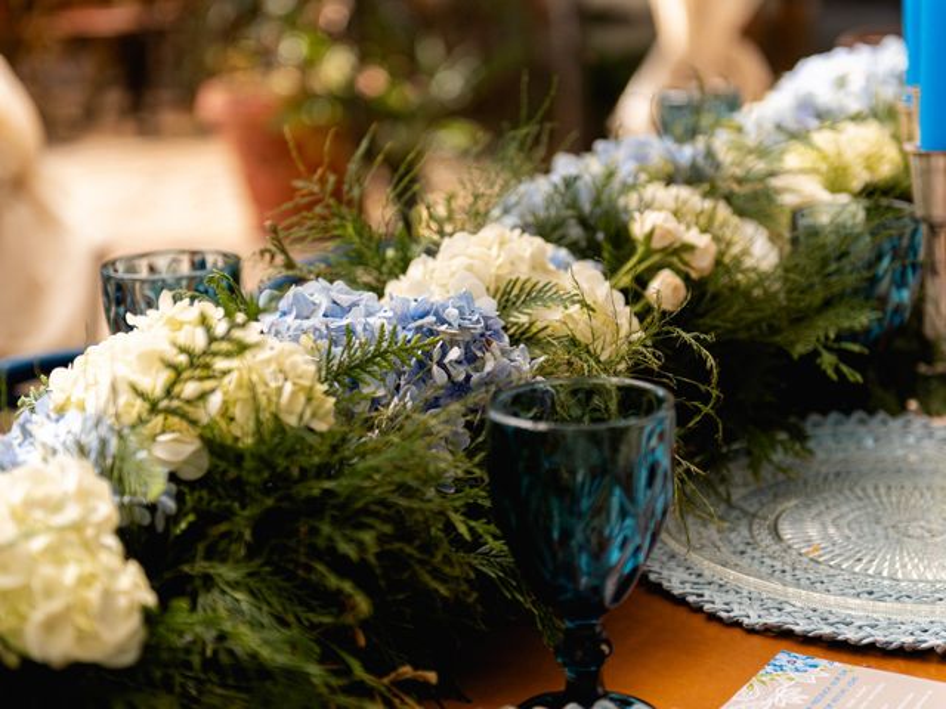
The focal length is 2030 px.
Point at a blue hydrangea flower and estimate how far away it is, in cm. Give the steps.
Position in the image: (423, 318)
Endpoints: (263, 315), (529, 368)
Span in pixels = sqrt((529 - 263)^2 + (368 - 315)^2) = 271 px
Physical span: about 14.5 cm
Depth = focal length * physical span / span in pixels = 2030 * 14.5 / 271 = 108.6 cm
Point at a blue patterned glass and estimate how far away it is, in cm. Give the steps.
Position in the image: (884, 257)
Endpoints: (855, 203), (908, 318)
Span in pixels = sqrt((908 - 855)^2 + (318 - 203)^2) = 127 px
Physical span: about 8.6 cm
Depth = focal length * physical span / span in pixels = 2030 * 8.6 / 127 = 137.5 cm
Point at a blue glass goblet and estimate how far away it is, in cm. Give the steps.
Position in the image: (158, 278)
Endpoints: (102, 297), (238, 257)
Span in pixels = sqrt((238 - 102)^2 + (297 - 257)^2) = 142 px
Physical span: about 8.9 cm
Depth = focal length * physical span / span in pixels = 2030 * 8.9 / 142 = 127.2 cm
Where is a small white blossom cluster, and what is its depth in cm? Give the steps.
Position in the image: (212, 399)
Endpoints: (52, 375), (324, 387)
Span in pixels = sqrt((324 - 52)^2 + (387 - 375)^2) = 272 px
Physical span: about 13.2 cm
Depth = focal length * physical span / span in pixels = 2030 * 13.2 / 272 = 98.5 cm
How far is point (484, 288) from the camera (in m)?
1.17
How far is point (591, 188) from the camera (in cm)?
141.1
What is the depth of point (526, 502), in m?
0.95
